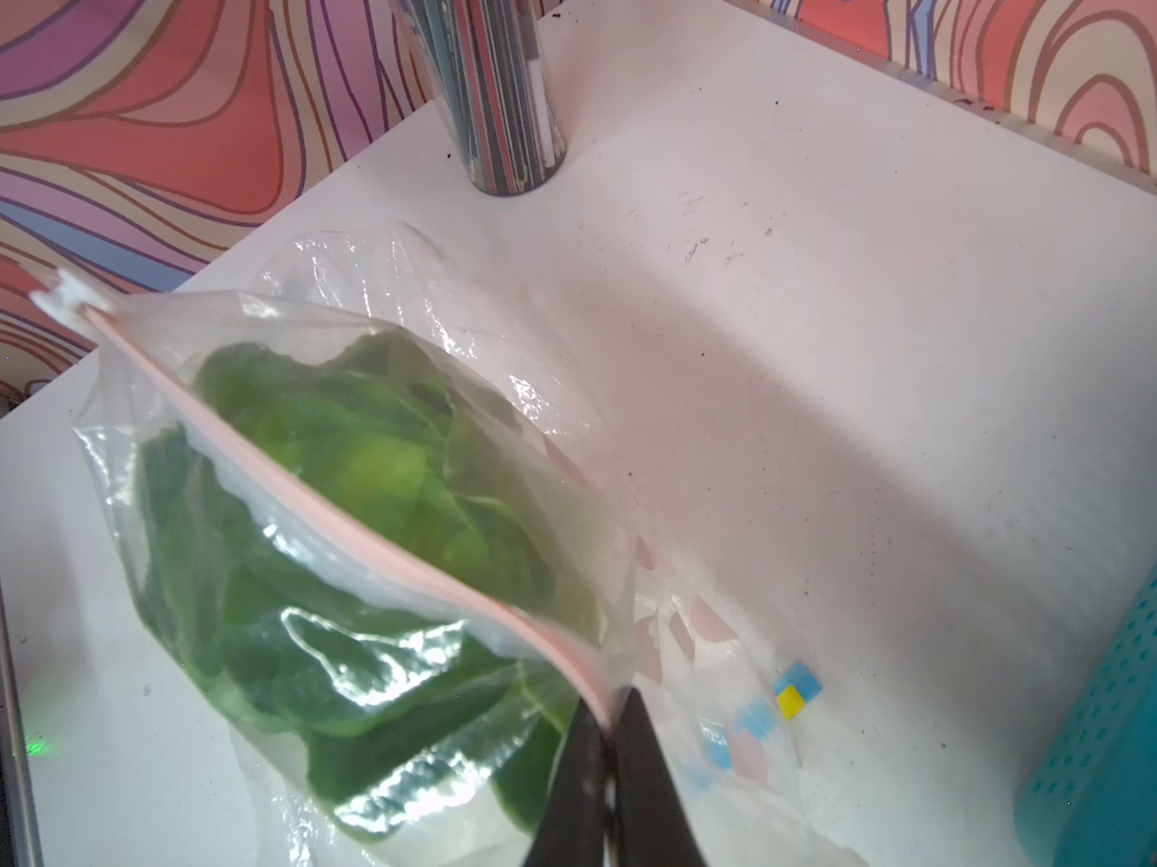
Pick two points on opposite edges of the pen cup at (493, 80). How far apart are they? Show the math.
Real span ~ 7.6 cm
Endpoints: (440, 103), (542, 60)
Apparent span = sqrt((542 - 440)**2 + (103 - 60)**2) = 111 px
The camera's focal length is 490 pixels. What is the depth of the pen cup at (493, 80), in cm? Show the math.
Depth = focal length * real span / apparent span = 490 * 7.6 / 111 = 33.5 cm
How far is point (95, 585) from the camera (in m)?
0.313
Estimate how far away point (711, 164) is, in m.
0.369
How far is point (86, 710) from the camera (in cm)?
28.2
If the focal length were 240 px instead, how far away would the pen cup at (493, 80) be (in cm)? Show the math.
Depth = focal length * real span / apparent span = 240 * 7.6 / 111 = 16.4 cm
